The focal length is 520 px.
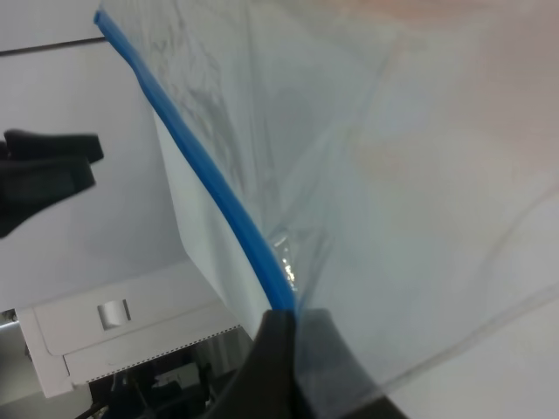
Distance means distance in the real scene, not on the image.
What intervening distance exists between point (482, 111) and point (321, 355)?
4.88 inches

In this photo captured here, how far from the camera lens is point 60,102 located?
66.7 centimetres

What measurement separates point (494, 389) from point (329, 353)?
0.13 m

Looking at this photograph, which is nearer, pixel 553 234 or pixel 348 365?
pixel 348 365

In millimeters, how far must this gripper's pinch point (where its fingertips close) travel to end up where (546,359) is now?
101

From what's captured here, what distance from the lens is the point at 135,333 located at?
4.293ft

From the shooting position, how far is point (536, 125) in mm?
164

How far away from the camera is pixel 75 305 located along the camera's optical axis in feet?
3.98

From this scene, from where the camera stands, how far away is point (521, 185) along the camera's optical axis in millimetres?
174

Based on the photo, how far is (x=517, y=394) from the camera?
18.7cm

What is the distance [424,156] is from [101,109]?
1.875 feet

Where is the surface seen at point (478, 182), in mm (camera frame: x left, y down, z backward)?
(-72, -11, -190)

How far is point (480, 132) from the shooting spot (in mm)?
184

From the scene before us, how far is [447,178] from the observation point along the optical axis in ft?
0.67

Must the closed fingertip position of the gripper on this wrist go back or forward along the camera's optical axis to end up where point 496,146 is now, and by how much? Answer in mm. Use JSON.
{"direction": "forward", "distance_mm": 60}

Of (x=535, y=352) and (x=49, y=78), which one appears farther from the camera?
(x=49, y=78)

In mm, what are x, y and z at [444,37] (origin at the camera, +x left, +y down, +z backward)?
(-60, -64, -193)

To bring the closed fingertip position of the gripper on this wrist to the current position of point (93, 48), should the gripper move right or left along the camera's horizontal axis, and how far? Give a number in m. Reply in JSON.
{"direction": "left", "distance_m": 0.229}

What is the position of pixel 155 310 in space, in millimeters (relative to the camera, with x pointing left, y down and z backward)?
(298, 239, -1294)

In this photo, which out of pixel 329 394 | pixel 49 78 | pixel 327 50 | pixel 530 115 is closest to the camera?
pixel 329 394

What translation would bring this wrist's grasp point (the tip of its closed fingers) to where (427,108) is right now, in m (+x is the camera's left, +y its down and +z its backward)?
(-0.054, -0.071, -0.087)

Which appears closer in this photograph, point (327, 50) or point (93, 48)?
point (327, 50)

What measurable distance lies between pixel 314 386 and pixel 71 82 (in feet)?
2.15

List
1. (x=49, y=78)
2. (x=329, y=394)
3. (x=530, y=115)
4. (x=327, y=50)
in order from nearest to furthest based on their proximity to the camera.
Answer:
1. (x=329, y=394)
2. (x=530, y=115)
3. (x=327, y=50)
4. (x=49, y=78)

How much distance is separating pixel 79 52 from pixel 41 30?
0.05 metres

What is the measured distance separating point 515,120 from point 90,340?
1.26 metres

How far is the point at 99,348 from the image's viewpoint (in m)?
1.29
